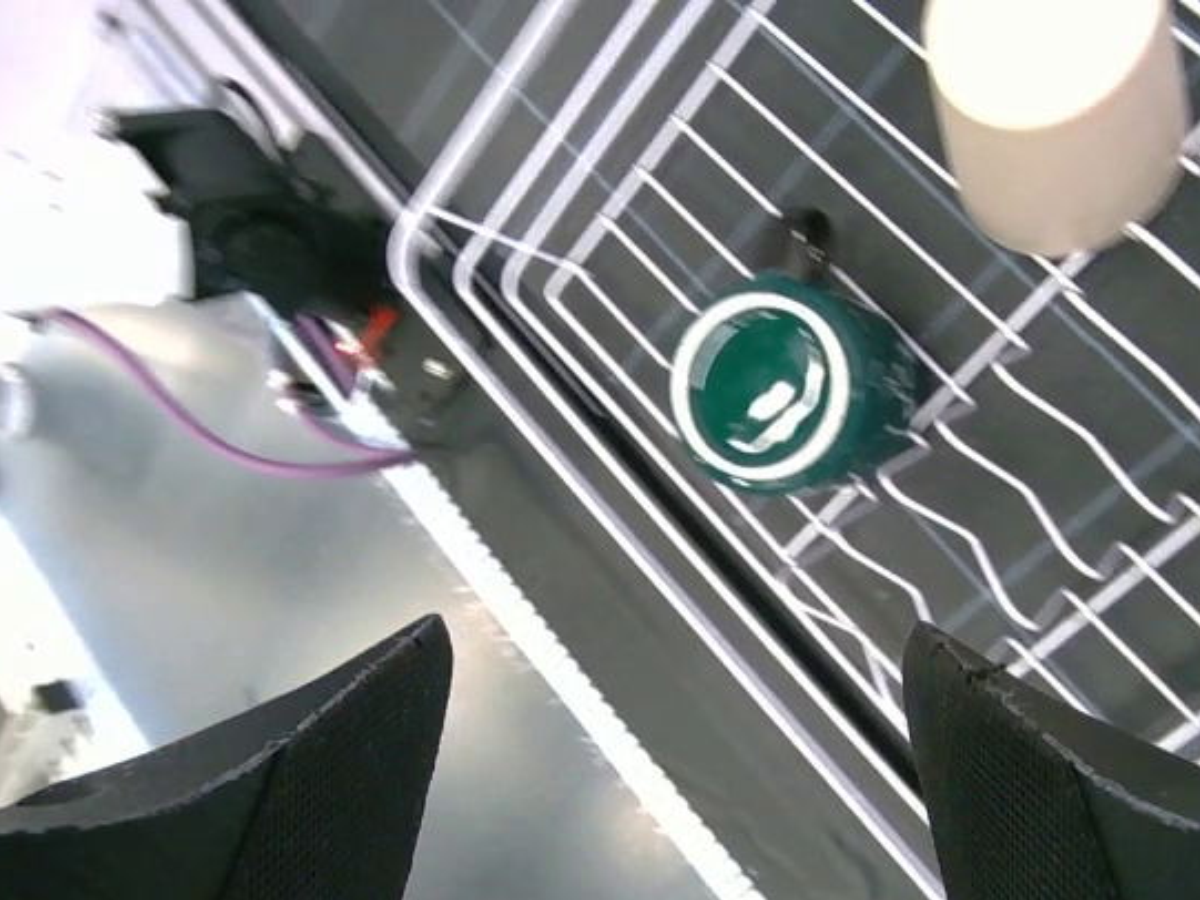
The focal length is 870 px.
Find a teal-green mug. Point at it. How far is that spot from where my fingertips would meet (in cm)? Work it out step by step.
Where the fingertips would meet: at (674, 636), depth ~ 14.9 cm
Teal-green mug: at (792, 386), depth ~ 32.0 cm
Forward = object depth - fingertip depth = 32.0 - 14.9 = 17.1 cm
Right of the fingertips ~ 4.0 cm
Down from the fingertips ~ -7.1 cm
Straight-line distance = sqrt(forward**2 + right**2 + down**2) = sqrt(17.1**2 + 4.0**2 + (-7.1)**2) = 18.9 cm
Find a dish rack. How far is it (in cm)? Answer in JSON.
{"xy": [1139, 504], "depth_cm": 37.3}
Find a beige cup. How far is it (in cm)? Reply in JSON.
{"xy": [1059, 94], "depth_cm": 23.2}
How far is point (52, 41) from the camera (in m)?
0.608
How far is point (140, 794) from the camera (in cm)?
7.4
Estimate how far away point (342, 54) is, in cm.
53.3
